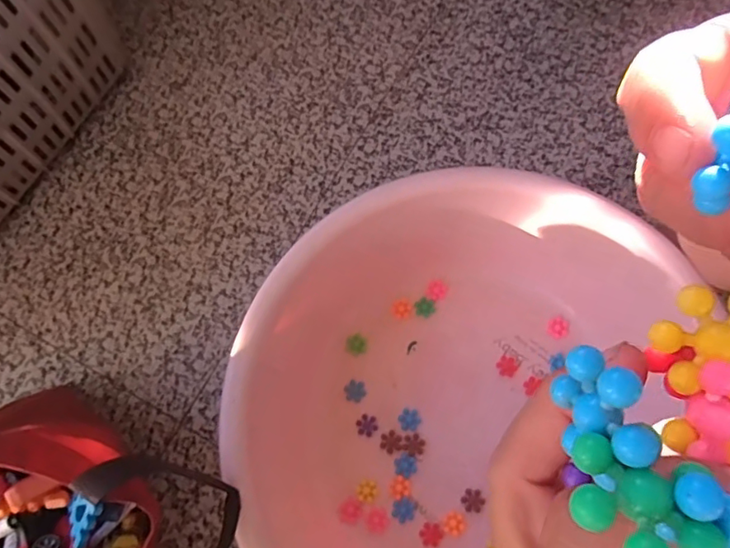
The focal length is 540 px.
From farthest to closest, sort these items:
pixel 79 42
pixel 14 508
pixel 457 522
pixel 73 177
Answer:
pixel 73 177
pixel 79 42
pixel 457 522
pixel 14 508

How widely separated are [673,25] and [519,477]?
0.914m

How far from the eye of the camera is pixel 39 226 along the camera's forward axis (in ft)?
2.453

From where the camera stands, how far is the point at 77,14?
26.48 inches

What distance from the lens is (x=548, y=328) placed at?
0.661m

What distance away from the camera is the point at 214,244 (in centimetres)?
72.7

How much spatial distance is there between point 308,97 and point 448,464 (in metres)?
0.540

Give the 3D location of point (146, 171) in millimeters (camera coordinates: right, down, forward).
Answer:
(-308, -145, 764)

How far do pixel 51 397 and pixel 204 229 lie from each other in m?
0.274

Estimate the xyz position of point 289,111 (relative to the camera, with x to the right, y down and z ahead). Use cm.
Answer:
(-10.9, -23.6, 78.5)

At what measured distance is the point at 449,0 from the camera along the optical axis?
32.63 inches

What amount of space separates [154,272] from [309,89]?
1.126 feet

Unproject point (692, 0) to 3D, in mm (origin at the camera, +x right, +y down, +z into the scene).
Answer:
(500, -417, 808)

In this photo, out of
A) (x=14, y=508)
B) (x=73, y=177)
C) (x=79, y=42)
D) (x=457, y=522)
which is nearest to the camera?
(x=14, y=508)

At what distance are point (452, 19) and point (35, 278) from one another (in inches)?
27.66

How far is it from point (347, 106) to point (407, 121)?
0.091m

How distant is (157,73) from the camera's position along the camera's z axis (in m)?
0.813

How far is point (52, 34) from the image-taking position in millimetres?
649

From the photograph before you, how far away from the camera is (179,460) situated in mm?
646

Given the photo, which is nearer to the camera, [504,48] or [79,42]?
[79,42]

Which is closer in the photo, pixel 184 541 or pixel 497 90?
pixel 184 541

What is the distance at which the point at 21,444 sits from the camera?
0.407 meters

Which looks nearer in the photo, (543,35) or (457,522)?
(457,522)
